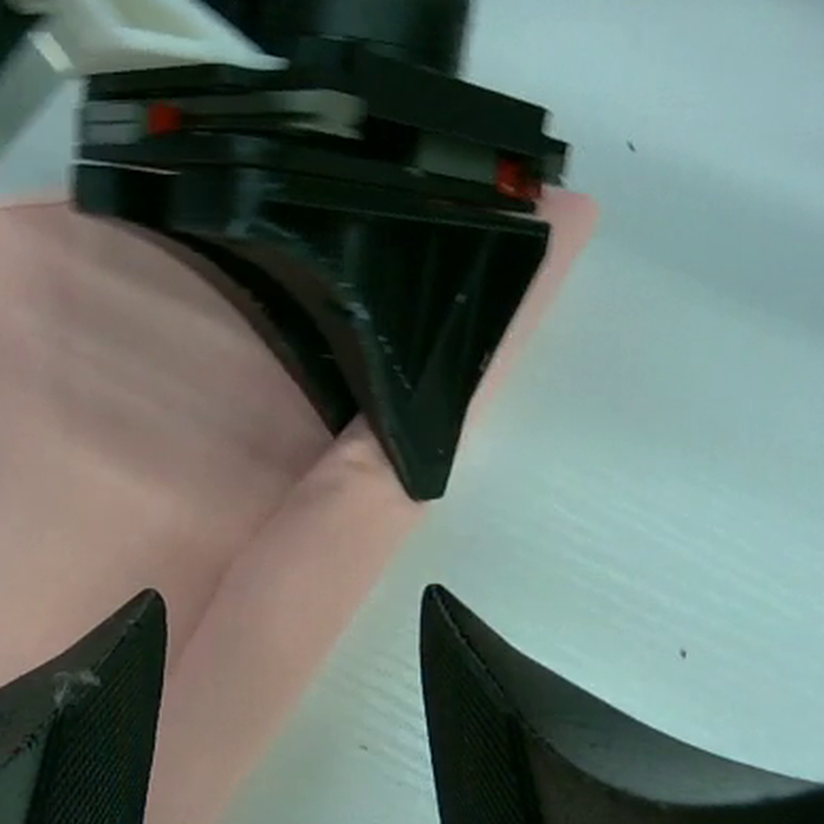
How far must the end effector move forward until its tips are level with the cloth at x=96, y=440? ~103 millimeters
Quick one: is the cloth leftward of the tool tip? yep
